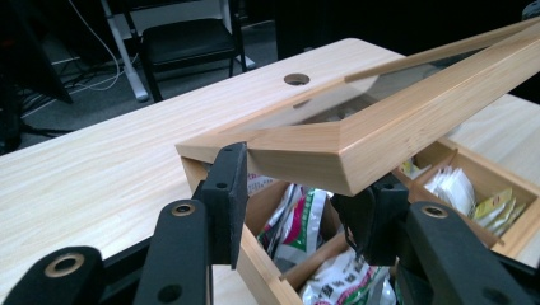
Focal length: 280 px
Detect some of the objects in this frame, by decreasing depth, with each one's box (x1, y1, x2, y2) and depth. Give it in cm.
black chair: [122, 0, 247, 102], 119.8 cm
yellow tea packet: [399, 159, 419, 177], 26.8 cm
tea bag packet: [399, 158, 430, 179], 26.7 cm
tea bag packet: [247, 173, 275, 196], 24.2 cm
yellow tea packet: [470, 188, 512, 220], 23.5 cm
yellow tea packet: [487, 198, 516, 233], 22.2 cm
tea bag packet: [494, 203, 526, 236], 22.1 cm
tea bag packet: [273, 188, 327, 272], 21.0 cm
tea bag packet: [257, 184, 303, 257], 20.4 cm
tea bag packet: [301, 248, 396, 305], 17.6 cm

